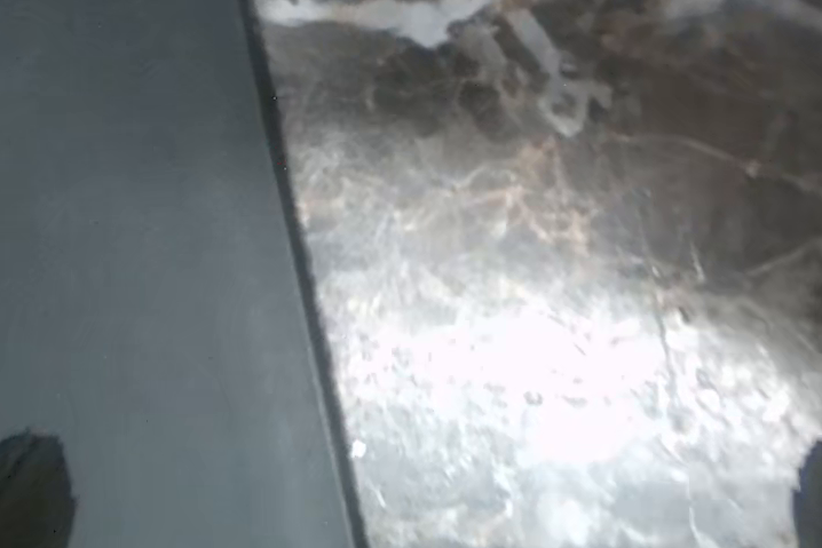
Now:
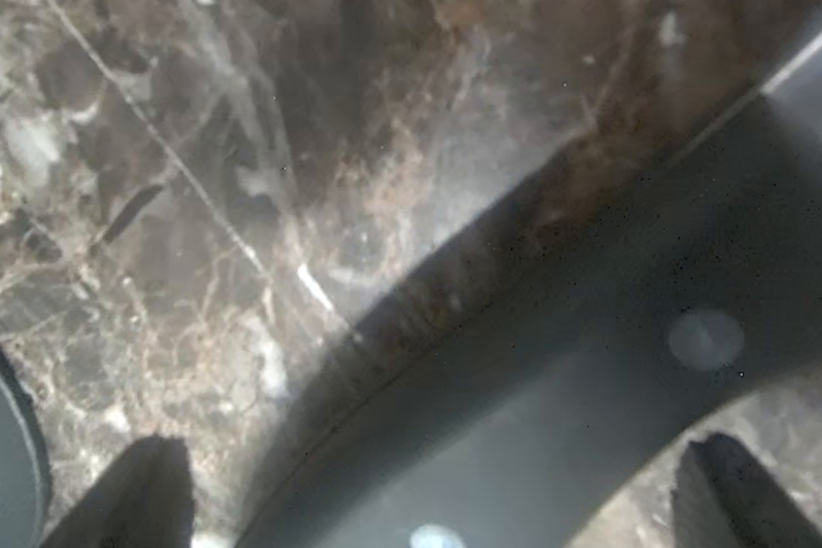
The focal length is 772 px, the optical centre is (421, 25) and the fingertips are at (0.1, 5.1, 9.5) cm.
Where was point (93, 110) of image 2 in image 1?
[653, 540]
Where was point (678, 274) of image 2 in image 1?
out of view
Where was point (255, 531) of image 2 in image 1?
out of view
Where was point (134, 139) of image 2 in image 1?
out of view
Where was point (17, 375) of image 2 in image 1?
out of view
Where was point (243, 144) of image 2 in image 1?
out of view
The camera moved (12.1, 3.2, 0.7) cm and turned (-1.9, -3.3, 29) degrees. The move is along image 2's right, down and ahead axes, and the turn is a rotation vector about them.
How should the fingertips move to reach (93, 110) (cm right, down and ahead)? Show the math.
Same point in image 1: (653, 540)
Lens distortion: small
Without the rotation = (653, 540) rotated by (1.9, 3.3, -29) degrees = (914, 330)
Disparity in x = 914 - 93 = 821 px
Pixels from centre = 914 - 421 = 493 px
Depth = (focal length · move right - pixels from centre · move ahead) / disparity = (772 · 12.1 - 493 · 0.7) / 821 = (9341.2 - 345.1) / 821 = 8996.1 / 821 = 11.0 cm
Right of the camera = (x - centre x) · depth / focal length = (93 - 421) · 11.0 / 772 = -4.7 cm
Down from the camera = (y - centre y) · depth / focal length = (110 - 25) · 11.0 / 772 = 1.2 cm
From the fingertips = (right, down, depth) - fingertips = (-4.7, 1.2, 11.0) - (0.1, 5.1, 9.5) = (-4.8, -3.9, 1.5) cm
Between the fingers? no
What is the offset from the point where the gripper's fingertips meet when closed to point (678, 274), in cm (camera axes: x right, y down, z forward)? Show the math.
Same point in image 1: out of view, so can't triangulate
Depth ≈ 9.1 cm
Right of the camera ≈ 3.0 cm
Down from the camera ≈ 2.7 cm
From the fingertips = (right, down, depth) - fingertips = (3.0, 2.7, 9.1) - (0.1, 5.1, 9.5) = (2.9, -2.4, -0.4) cm
Between the fingers? no
